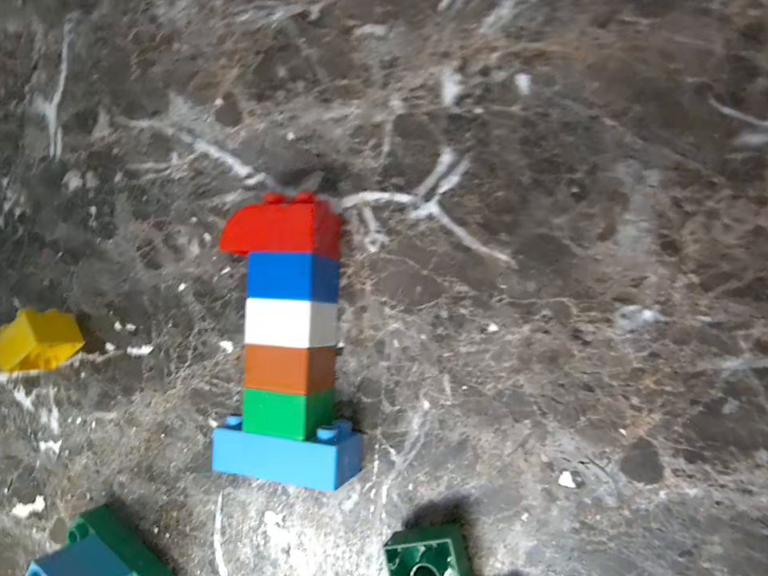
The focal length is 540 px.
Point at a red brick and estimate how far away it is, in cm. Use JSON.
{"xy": [281, 227], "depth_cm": 23.4}
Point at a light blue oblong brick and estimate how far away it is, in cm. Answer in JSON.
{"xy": [287, 458], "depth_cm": 24.0}
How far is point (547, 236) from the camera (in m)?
0.226
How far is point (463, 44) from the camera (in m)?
0.233
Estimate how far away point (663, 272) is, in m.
0.212
